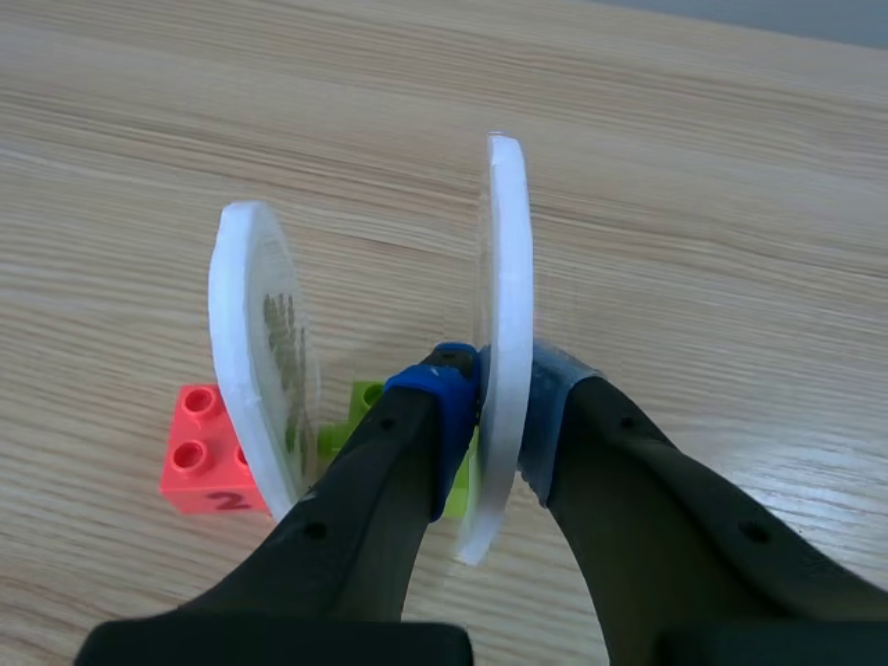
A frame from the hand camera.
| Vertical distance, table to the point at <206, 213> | 0.0 cm. |
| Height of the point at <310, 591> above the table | 8.4 cm. |
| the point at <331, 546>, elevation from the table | 8.0 cm. |
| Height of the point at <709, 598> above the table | 7.8 cm. |
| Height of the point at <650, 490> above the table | 7.3 cm. |
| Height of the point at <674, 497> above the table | 7.8 cm. |
